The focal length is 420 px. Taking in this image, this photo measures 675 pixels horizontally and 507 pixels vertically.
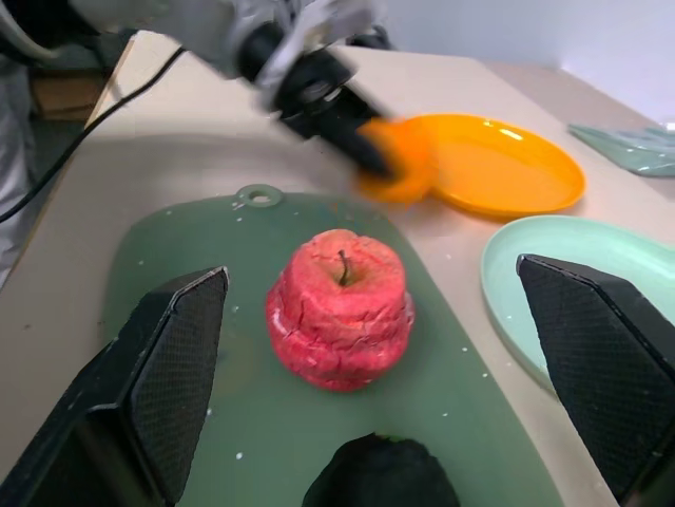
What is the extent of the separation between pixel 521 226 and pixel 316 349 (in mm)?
222

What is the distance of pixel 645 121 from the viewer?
64.1 cm

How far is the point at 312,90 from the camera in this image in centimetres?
27.4

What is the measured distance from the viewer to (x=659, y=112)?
0.646 m

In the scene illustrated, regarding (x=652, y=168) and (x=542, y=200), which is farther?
(x=652, y=168)

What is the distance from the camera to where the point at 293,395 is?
0.216 metres

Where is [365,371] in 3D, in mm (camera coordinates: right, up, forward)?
(15, -55, 195)

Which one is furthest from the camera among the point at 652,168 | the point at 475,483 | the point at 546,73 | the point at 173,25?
the point at 546,73

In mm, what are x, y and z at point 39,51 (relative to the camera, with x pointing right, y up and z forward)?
(-199, 137, 281)

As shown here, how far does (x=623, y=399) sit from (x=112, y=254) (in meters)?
0.287

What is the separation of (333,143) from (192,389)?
241 mm

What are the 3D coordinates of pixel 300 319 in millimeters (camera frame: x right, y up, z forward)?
(-15, -29, 188)

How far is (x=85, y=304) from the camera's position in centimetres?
24.4

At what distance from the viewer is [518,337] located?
0.259 meters

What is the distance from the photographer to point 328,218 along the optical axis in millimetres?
328

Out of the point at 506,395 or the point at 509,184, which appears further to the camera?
the point at 509,184

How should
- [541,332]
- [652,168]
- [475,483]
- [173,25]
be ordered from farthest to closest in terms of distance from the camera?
[652,168]
[173,25]
[475,483]
[541,332]

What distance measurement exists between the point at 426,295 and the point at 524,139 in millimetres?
290

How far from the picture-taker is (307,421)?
20.6cm

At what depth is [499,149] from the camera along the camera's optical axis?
0.475 m

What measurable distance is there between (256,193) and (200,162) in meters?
0.071

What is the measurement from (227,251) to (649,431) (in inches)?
10.01

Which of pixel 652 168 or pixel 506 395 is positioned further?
pixel 652 168
